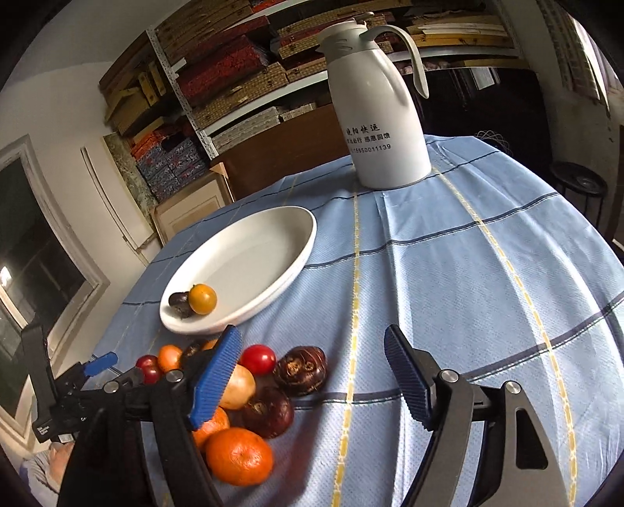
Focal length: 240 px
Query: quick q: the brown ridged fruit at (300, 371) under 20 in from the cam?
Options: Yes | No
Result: Yes
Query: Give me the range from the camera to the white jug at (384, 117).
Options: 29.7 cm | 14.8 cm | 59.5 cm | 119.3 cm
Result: 29.7 cm
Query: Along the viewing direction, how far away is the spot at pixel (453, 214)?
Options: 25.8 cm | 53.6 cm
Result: 25.8 cm
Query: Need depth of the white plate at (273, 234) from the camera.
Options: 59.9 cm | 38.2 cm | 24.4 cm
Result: 38.2 cm
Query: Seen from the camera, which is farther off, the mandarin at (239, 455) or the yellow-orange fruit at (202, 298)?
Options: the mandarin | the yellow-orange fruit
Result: the yellow-orange fruit
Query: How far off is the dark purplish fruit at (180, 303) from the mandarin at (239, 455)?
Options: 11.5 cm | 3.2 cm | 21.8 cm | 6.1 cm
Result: 21.8 cm
